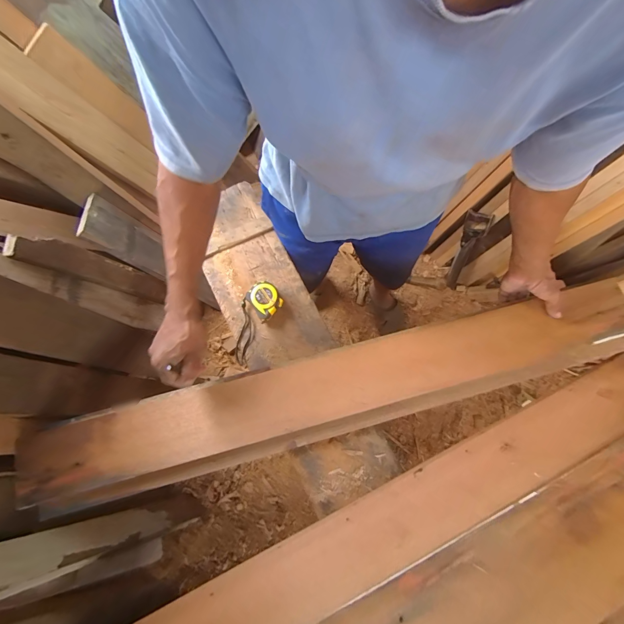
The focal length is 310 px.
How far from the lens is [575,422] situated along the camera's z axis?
1.957 ft

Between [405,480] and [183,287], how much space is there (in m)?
0.52

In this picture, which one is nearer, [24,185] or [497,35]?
[497,35]

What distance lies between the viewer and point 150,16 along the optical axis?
0.647 ft

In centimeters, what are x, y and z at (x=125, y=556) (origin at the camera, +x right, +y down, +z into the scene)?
(-42.8, 56.2, 71.1)

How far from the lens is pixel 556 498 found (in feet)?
1.84

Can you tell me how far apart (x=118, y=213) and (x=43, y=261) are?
0.860 ft

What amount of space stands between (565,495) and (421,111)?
0.69 metres

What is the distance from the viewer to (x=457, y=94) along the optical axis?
0.24 meters

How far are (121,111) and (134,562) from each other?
118.0 centimetres

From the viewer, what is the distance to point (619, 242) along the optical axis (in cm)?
115.2

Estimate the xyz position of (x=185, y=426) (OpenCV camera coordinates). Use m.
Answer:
(-0.231, 0.208, 0.563)

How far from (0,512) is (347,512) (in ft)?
1.93

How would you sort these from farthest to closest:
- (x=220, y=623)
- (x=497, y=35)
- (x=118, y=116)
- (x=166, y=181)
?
(x=118, y=116) → (x=220, y=623) → (x=166, y=181) → (x=497, y=35)

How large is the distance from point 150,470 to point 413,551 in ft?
1.59

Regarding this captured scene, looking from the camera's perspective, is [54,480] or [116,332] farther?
[116,332]

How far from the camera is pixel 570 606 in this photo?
507 millimetres

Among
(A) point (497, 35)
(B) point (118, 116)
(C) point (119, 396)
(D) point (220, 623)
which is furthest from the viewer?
(B) point (118, 116)

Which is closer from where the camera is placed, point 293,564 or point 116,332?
point 293,564

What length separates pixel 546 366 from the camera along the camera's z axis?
61.9cm

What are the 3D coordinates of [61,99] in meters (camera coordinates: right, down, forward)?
(-0.620, -0.525, 0.766)

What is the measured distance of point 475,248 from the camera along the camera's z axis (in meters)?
1.27

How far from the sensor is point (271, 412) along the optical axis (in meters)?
0.58
